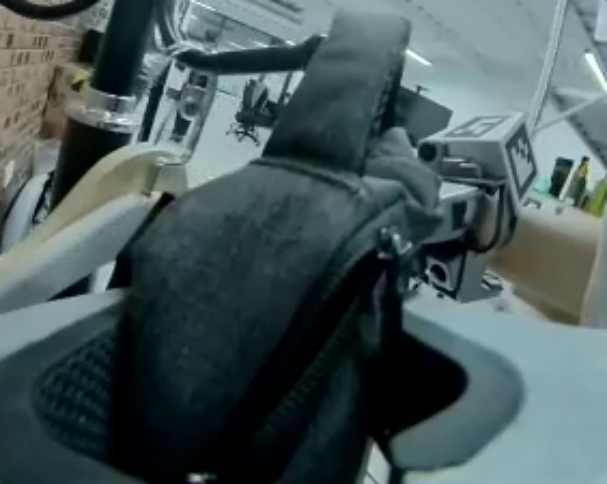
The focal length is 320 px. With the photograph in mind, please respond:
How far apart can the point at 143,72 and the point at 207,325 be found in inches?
6.93

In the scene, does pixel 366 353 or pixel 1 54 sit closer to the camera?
pixel 366 353

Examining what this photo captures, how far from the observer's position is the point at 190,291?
0.094m

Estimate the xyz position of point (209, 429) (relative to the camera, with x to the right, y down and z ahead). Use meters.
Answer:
(-0.026, 0.059, 0.098)

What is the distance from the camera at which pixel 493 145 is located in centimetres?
24.4

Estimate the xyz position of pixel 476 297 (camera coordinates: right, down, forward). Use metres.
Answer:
(0.153, 0.055, 0.290)

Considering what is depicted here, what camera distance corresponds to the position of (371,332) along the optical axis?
0.325 ft

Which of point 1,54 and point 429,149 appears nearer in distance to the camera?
point 429,149

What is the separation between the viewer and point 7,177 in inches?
36.97

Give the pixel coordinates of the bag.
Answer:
[255,362]

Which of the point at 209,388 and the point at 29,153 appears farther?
the point at 29,153

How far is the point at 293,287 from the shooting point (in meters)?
0.092

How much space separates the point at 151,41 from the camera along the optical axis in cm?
16.5

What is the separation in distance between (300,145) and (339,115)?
1.6 cm

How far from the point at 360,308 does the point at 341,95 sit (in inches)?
2.64

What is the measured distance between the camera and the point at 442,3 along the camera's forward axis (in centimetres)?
320.4

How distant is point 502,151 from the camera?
9.54 inches

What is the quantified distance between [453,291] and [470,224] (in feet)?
0.191

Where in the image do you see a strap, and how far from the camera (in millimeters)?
[341, 74], 100 millimeters
